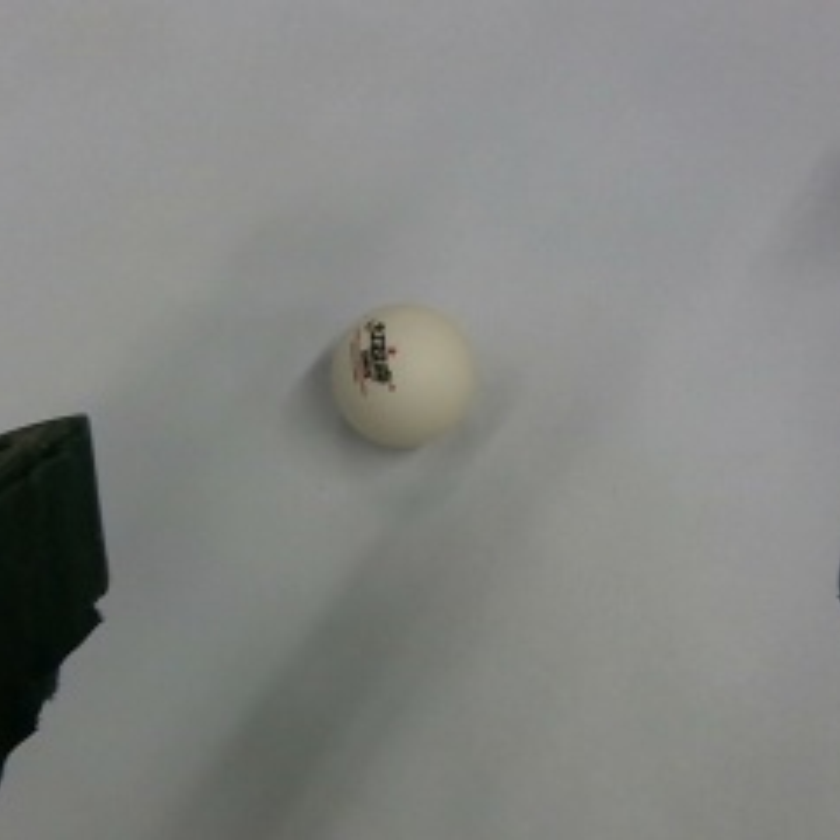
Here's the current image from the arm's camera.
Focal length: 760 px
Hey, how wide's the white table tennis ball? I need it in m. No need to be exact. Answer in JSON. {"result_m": 0.04}
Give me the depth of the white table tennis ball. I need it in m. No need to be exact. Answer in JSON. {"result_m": 0.20}
